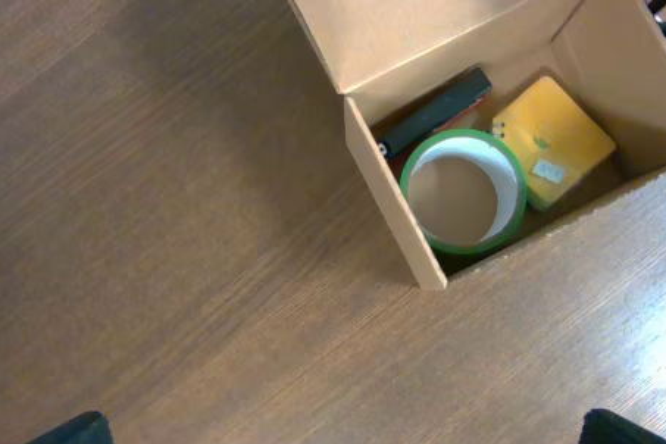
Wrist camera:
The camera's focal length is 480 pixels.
Q: Is the yellow notepad beyond a 0.15 m straight-line reach from the fingertips of the gripper? (Y/N)
A: Y
Q: Which side of the frame should the green tape roll be slid toward to align with the gripper?
A: Left
